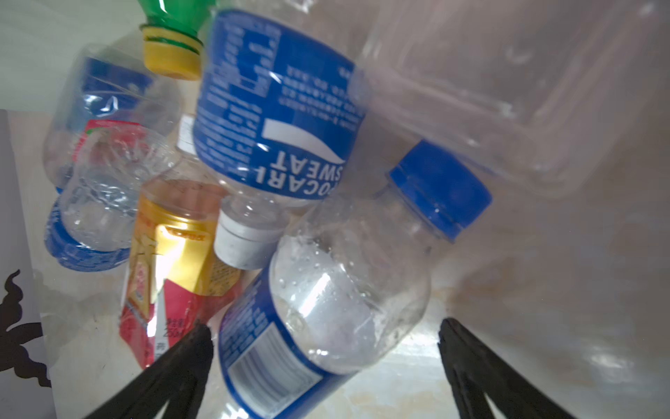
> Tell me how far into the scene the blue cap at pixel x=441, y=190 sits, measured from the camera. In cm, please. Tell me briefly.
7.0 centimeters.
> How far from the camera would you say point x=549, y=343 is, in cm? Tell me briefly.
Somewhere near 9.0 centimeters.
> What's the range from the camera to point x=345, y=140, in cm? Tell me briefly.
8.5 centimeters.
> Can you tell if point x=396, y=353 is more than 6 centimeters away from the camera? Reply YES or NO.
YES
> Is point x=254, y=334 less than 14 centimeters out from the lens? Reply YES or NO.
YES
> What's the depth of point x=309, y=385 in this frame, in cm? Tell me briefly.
Close to 8.1 centimeters.
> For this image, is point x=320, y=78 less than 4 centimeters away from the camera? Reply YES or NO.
NO
